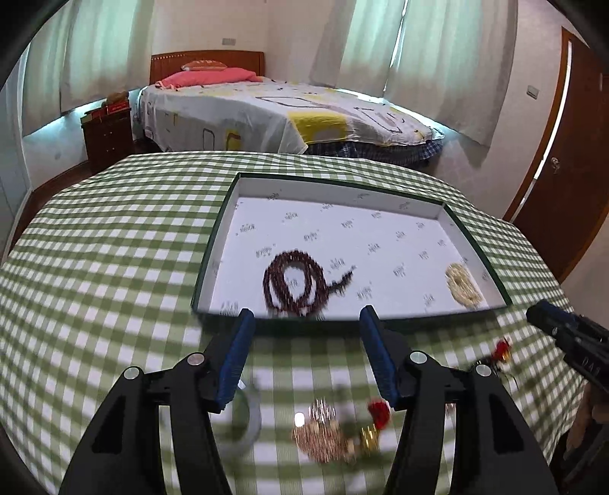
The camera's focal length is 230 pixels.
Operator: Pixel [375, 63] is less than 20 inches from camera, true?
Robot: nope
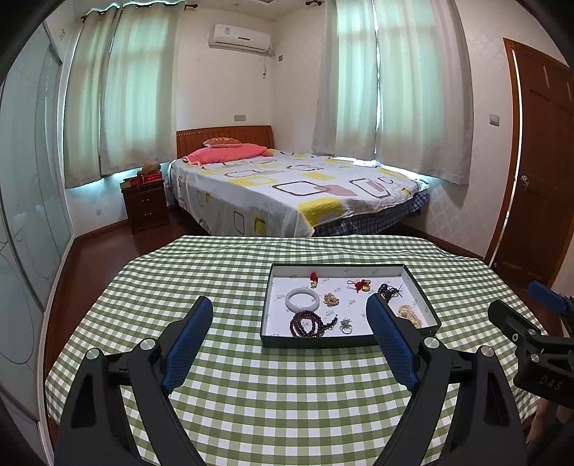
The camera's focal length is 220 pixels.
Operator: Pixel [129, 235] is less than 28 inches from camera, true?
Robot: nope
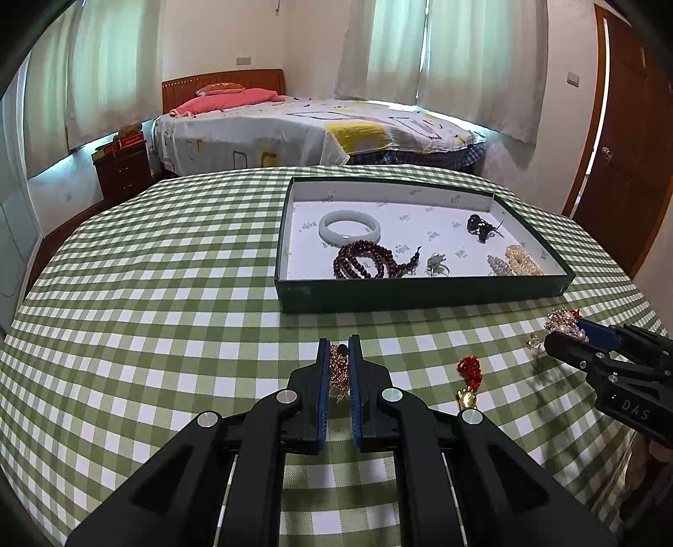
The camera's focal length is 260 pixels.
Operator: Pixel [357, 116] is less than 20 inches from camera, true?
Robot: nope
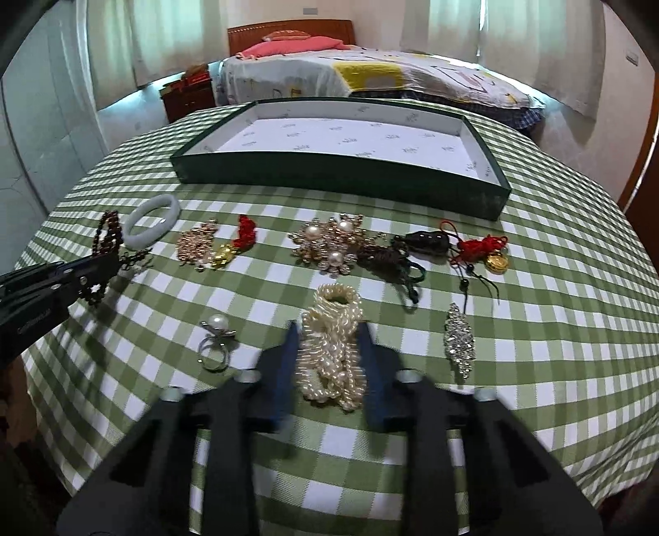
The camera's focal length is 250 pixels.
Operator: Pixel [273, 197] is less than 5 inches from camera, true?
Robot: nope
